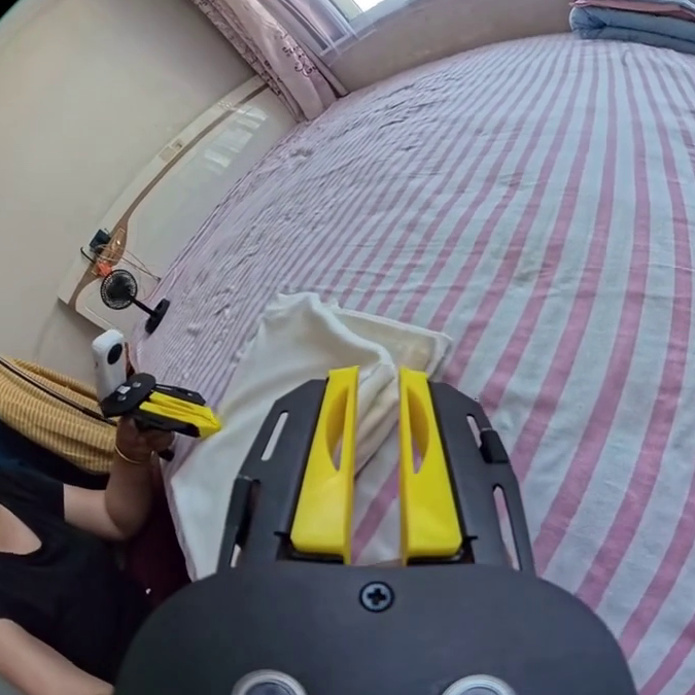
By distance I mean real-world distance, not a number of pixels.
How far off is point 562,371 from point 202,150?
2420 mm

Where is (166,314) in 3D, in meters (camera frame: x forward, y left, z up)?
(1.277, 0.889, 0.173)

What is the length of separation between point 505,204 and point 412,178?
225 millimetres

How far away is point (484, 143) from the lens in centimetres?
39.4

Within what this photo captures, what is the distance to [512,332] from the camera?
21.3cm

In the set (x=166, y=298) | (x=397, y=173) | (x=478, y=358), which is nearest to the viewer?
(x=478, y=358)

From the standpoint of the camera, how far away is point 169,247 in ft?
5.66

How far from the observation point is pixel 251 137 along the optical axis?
6.116 ft

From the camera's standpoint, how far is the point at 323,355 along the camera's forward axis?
0.31m

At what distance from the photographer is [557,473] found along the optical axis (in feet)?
0.47

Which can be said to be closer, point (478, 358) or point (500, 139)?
point (478, 358)

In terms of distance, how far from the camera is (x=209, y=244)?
1.38 m

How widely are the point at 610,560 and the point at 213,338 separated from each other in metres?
0.77

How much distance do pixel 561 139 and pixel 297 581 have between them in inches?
21.06

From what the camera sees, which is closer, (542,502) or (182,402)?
(542,502)

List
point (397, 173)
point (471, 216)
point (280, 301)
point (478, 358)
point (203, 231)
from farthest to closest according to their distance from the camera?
point (203, 231) → point (397, 173) → point (280, 301) → point (471, 216) → point (478, 358)

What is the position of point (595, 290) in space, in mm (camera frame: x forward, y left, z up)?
(178, -199, 51)

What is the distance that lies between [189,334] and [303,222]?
0.50 m

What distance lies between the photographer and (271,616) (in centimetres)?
3.8

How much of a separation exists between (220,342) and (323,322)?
0.40 meters

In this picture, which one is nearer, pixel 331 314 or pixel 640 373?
pixel 640 373

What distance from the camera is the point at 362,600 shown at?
41 mm

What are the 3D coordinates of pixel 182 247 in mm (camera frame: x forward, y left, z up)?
(1782, 1141, 696)
